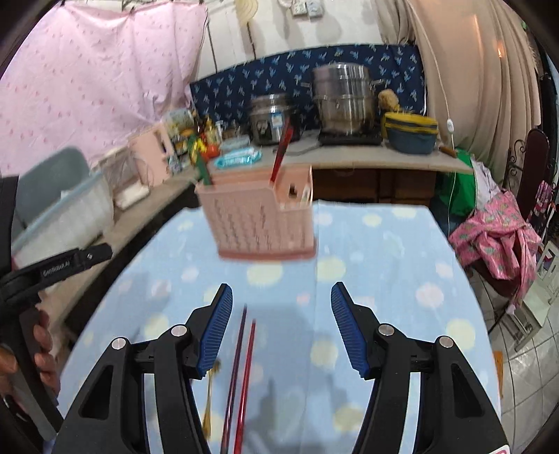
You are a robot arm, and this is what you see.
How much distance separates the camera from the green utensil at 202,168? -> Depth: 35.4 cm.
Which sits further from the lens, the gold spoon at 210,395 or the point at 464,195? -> The farther one is the point at 464,195.
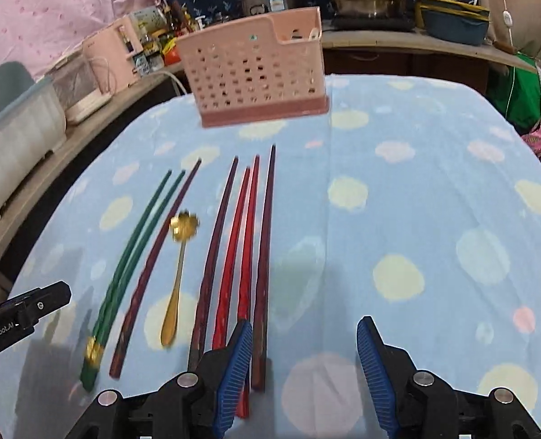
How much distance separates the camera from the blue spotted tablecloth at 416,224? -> Depth: 18.9 cm.
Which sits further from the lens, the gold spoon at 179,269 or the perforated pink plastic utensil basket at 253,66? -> The farther one is the perforated pink plastic utensil basket.
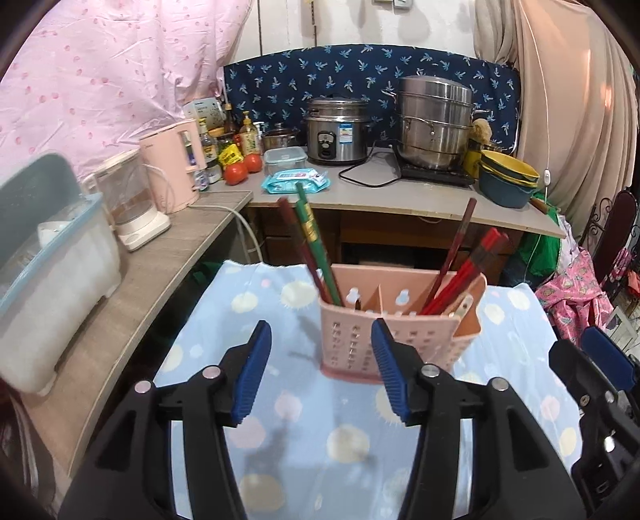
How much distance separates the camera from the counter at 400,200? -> Depth: 65.3 cm.
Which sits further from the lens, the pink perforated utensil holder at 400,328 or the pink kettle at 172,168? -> The farther one is the pink kettle.
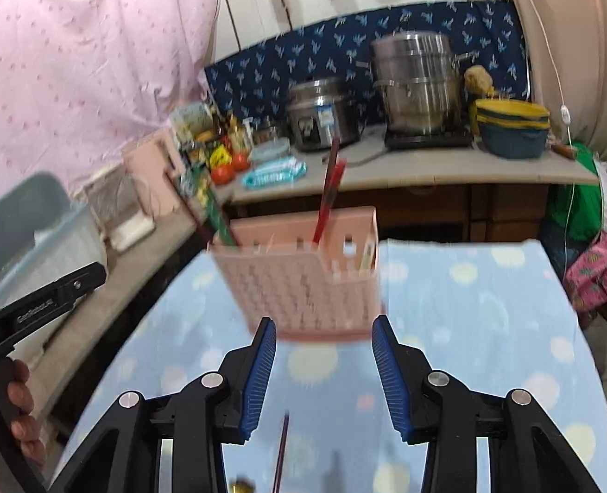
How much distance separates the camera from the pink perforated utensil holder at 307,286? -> Depth: 30.0 cm.
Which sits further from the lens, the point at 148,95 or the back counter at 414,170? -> The farther one is the point at 148,95.
